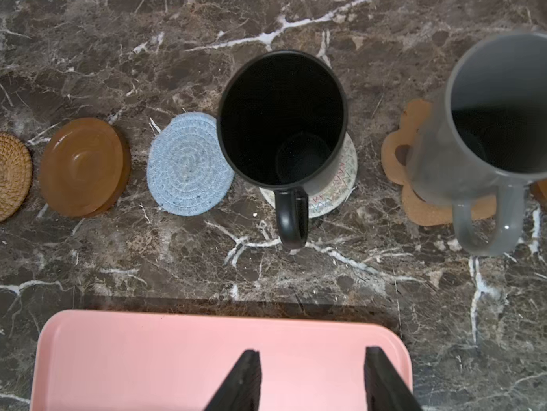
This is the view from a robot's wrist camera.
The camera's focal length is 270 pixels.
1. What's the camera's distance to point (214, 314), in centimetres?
28.3 centimetres
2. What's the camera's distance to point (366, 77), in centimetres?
27.4 centimetres
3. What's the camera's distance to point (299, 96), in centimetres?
21.6 centimetres
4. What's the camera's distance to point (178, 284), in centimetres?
29.9 centimetres
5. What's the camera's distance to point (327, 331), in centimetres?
24.6 centimetres
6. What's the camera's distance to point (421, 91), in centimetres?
25.6 centimetres
